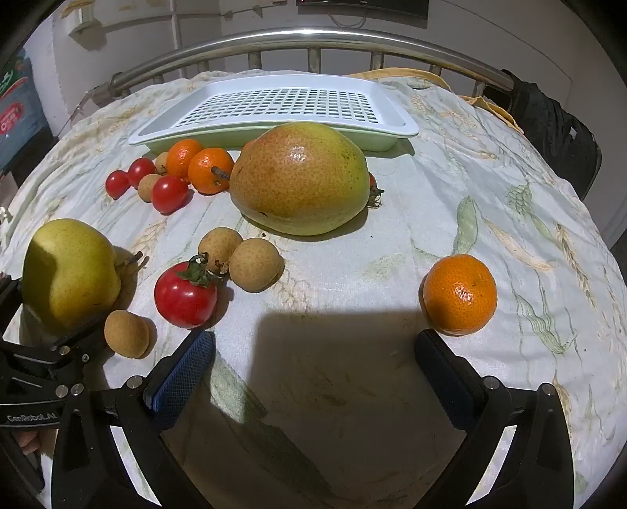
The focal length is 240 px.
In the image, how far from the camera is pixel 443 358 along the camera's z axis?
0.257 feet

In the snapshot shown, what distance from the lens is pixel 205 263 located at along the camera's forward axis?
0.107 meters

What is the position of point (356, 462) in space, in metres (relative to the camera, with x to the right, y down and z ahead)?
(0.018, 0.082, 0.072)

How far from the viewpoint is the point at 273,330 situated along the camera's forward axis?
0.362ft

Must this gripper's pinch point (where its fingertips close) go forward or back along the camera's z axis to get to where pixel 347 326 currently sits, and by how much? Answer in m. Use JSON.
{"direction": "back", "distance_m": 0.018}

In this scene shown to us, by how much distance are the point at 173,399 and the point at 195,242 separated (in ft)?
0.327

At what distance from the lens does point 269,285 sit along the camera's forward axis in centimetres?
12.5

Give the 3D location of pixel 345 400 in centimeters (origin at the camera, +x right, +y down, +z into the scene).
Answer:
(1.5, 5.9, 9.0)

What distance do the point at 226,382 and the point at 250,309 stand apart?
39 mm

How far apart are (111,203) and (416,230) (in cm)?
27.3

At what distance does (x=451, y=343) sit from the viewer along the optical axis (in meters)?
0.104

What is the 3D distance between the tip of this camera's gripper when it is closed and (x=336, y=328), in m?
0.022

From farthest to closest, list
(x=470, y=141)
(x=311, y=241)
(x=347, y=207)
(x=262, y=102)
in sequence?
(x=262, y=102) → (x=470, y=141) → (x=311, y=241) → (x=347, y=207)

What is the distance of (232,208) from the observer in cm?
16.1

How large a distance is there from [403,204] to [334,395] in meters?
0.135

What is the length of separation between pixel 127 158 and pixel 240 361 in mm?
305

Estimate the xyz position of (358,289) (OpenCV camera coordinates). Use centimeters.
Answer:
(2.4, 1.5, 12.3)

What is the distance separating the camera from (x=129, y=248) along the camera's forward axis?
13.6 centimetres

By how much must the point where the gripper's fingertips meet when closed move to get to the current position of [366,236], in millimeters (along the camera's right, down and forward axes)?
(33, -52, 17)

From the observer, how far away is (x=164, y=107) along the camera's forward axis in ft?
1.129

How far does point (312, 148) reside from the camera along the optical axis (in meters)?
0.102

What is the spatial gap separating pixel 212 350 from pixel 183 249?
68 millimetres

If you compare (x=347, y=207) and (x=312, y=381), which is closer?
(x=312, y=381)

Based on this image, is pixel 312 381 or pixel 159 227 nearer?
pixel 312 381

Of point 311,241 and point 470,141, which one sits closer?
point 311,241

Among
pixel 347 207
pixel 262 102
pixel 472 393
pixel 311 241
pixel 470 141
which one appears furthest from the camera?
pixel 262 102

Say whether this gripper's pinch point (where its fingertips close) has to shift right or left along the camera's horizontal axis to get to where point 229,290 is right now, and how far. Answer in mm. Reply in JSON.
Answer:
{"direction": "left", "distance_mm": 45}
